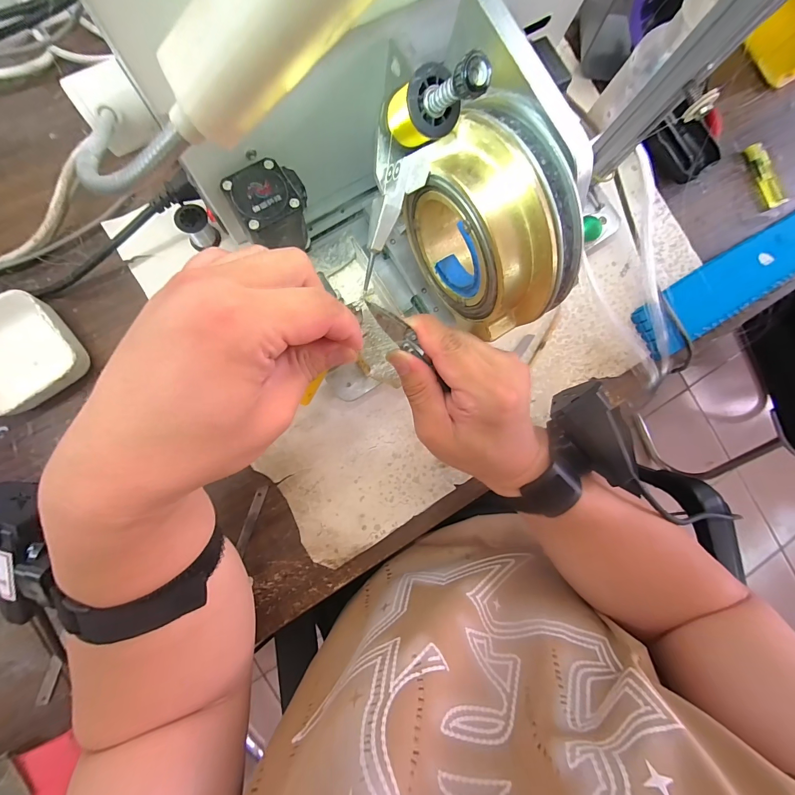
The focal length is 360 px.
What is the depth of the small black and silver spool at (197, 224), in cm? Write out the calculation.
Endpoints: (182, 205), (209, 247)
Real span ≈ 4.6 cm
Span in the image = √((209 − 182)² + (247 − 205)²) = 50 px
Depth = focal length × real span ÷ span in the image = 360 × 4.6 ÷ 50 = 33.1 cm
